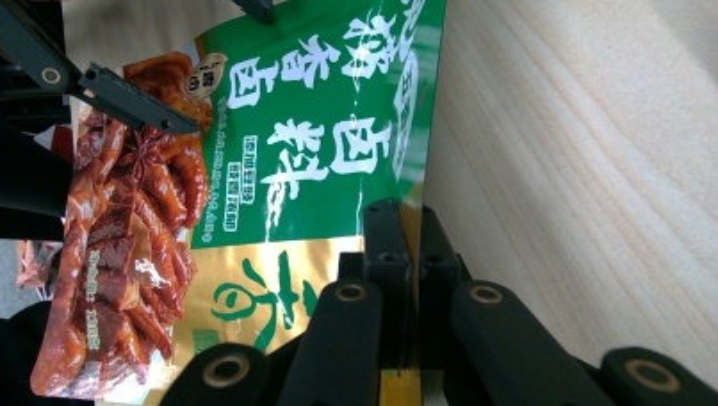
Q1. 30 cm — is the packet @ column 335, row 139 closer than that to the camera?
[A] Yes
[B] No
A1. [A] Yes

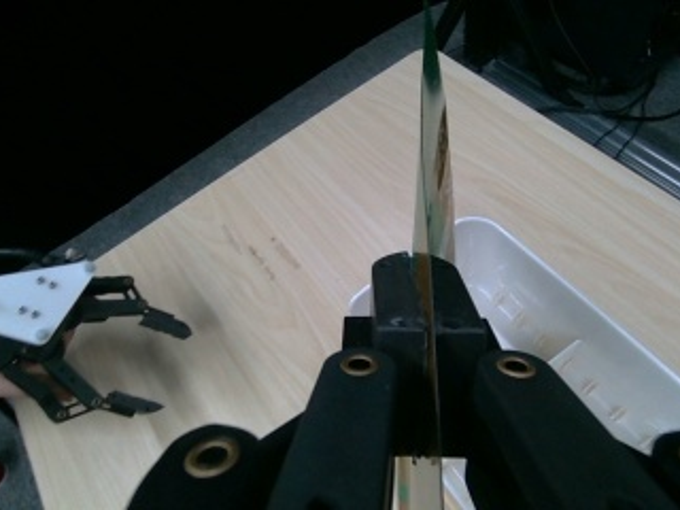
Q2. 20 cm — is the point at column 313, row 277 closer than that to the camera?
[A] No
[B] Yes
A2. [A] No

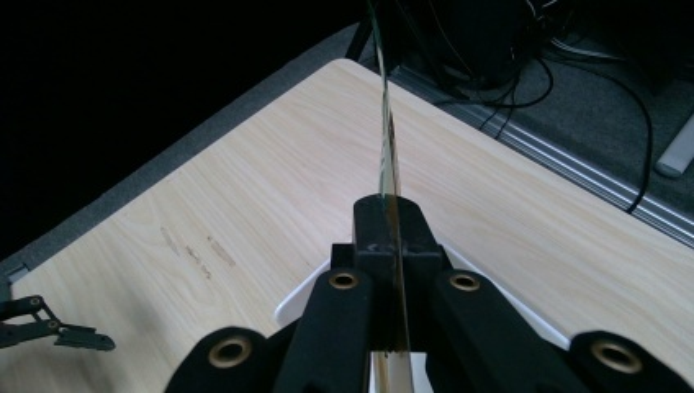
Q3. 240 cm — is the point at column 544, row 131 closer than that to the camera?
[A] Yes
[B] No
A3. [A] Yes

